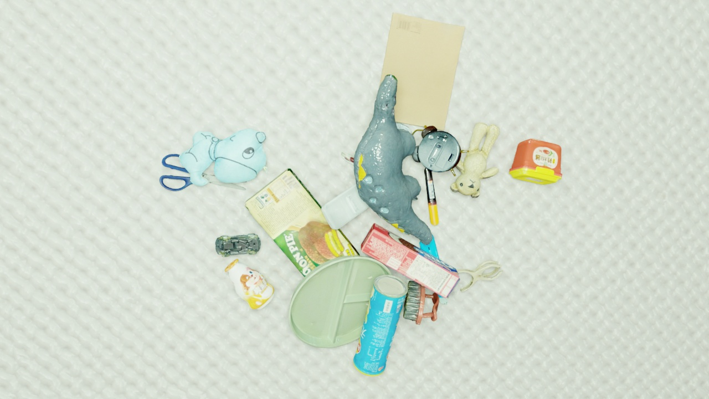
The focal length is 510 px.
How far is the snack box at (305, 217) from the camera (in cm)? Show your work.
Edges: (286, 170), (355, 255)
Real size parallel to the image plane ≈ 22.3 cm
Size in the image = √((355 - 286)² + (255 - 170)²) = 109 px
Distance = focal length · real size / size in the image = 510 · 22.3 / 109 = 104.3 cm
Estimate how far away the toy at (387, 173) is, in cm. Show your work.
Edges: (391, 75), (422, 242)
Real size parallel to the image plane ≈ 33.0 cm
Size in the image = √((422 - 391)² + (242 - 75)²) = 170 px
Distance = focal length · real size / size in the image = 510 · 33.0 / 170 = 99.0 cm
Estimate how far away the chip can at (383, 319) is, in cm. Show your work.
Edges: (394, 276), (366, 374)
Real size parallel to the image plane ≈ 21.0 cm
Size in the image = √((394 - 366)² + (374 - 276)²) = 102 px
Distance = focal length · real size / size in the image = 510 · 21.0 / 102 = 105.0 cm
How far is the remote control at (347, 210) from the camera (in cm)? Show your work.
Edges: (326, 220), (359, 197)
Real size parallel to the image plane ≈ 8.2 cm
Size in the image = √((359 - 326)² + (220 - 197)²) = 40 px
Distance = focal length · real size / size in the image = 510 · 8.2 / 40 = 104.5 cm
